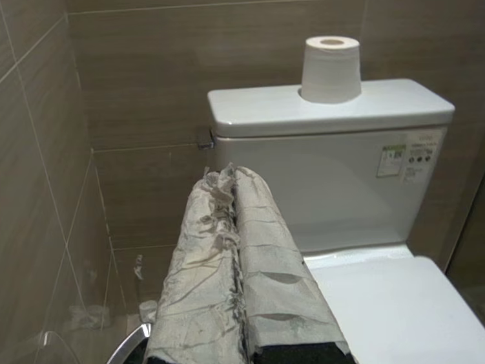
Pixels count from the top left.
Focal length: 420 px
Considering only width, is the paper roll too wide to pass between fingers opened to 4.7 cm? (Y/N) Y
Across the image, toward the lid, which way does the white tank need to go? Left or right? Left
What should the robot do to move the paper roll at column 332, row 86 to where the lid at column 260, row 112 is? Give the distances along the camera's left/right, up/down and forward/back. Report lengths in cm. Left 14.4 cm, down 5.6 cm, back 1.9 cm
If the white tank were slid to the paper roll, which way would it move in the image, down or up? Up
